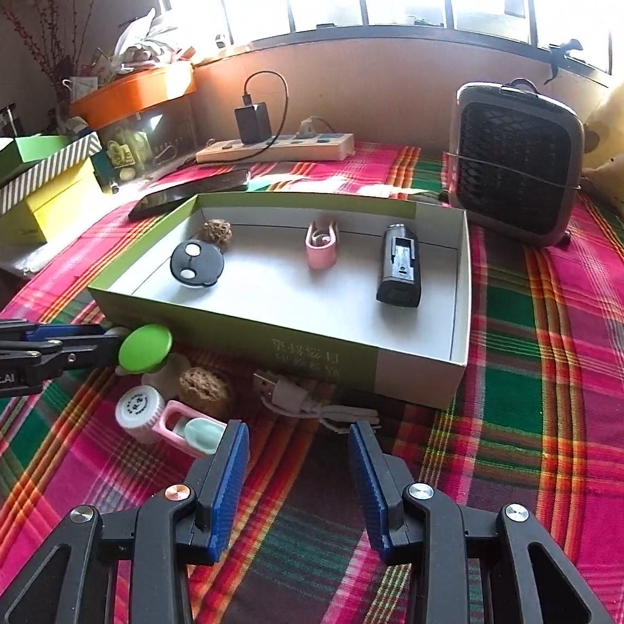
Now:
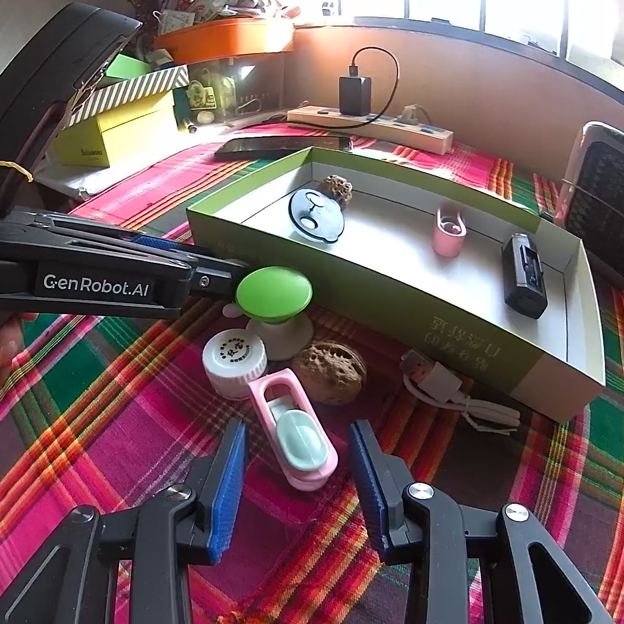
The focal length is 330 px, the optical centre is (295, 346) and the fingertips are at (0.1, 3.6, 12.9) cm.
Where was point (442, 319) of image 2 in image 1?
[279, 340]
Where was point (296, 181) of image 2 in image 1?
[188, 232]
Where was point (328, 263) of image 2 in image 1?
[186, 314]
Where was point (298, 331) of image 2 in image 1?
[178, 372]
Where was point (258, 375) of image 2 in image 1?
[157, 419]
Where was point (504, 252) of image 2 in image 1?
[382, 247]
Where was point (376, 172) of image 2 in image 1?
[257, 204]
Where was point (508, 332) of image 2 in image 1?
[342, 338]
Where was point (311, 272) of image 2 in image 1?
[176, 323]
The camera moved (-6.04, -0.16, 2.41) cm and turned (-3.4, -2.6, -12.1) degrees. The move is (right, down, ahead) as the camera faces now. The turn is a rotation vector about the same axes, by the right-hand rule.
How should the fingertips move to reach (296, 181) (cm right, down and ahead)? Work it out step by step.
In image 1: (188, 232)
Lens distortion: too large to triangulate
Estimated depth: about 25.7 cm
Right of the camera: about 0.1 cm
Down from the camera: about -14.1 cm
From the fingertips = (right, down, depth) - fingertips = (0.1, -14.1, 25.7) - (0.1, 3.6, 12.9) = (0.0, -17.7, 12.8) cm
Between the fingers? no
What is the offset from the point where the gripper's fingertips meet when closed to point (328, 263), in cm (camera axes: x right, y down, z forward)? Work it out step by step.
In image 1: (186, 314)
Lens distortion: small
Corrected for the turn = (186, 314) rotated by (3.4, 2.6, 12.1) degrees = (212, 274)
Shift in x = 212 - 328 = -116 px
Pixels from centre = 212 - 295 = -83 px
Depth = (focal length * move right - pixels from centre * move ahead) / shift = (330 * (-6.04) - (-83) * 2.41) / (-116) = (-1993.2 - (-200.03)) / (-116) = -1793.17 / (-116) = 15.5 cm
Right of the camera = (x - centre x) * depth / focal length = (328 - 295) * 15.5 / 330 = 1.6 cm
Down from the camera = (y - centre y) * depth / focal length = (263 - 346) * 15.5 / 330 = -3.9 cm
From the fingertips = (right, down, depth) - fingertips = (1.6, -3.9, 15.5) - (0.1, 3.6, 12.9) = (1.5, -7.5, 2.6) cm
Between the fingers? no
